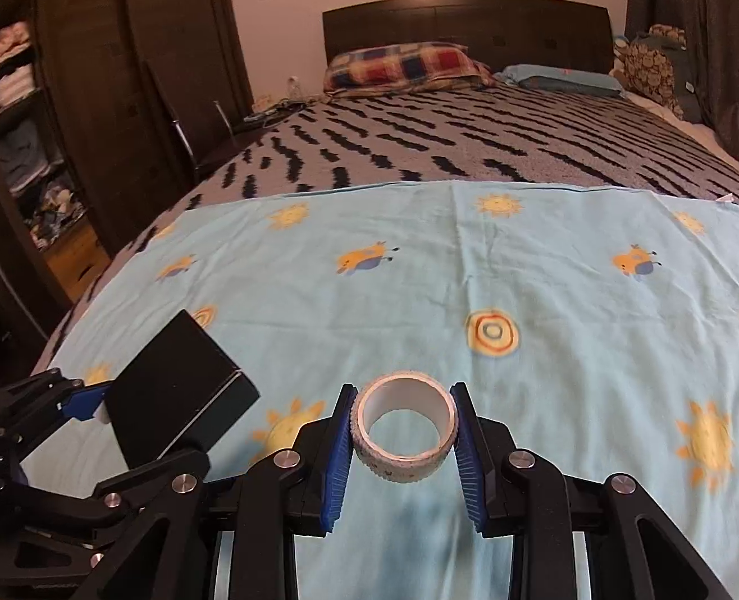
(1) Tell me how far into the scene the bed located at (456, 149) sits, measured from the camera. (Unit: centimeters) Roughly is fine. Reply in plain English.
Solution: Measured from the camera, the bed located at (456, 149) is 58 cm away.
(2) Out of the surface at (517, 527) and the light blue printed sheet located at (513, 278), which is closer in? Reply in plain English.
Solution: Between the surface at (517, 527) and the light blue printed sheet located at (513, 278), the one more in the foreground is the surface at (517, 527).
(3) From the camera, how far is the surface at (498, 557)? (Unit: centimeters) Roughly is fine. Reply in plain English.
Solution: The camera is separated from the surface at (498, 557) by 13 cm.
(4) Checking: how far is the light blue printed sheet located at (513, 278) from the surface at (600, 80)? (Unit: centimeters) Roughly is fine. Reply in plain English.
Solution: The vector from the light blue printed sheet located at (513, 278) to the surface at (600, 80) has a length of 141 cm.
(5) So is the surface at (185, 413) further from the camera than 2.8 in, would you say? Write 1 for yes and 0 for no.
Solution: 1
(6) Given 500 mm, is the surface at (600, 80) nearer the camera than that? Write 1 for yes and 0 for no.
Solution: 0
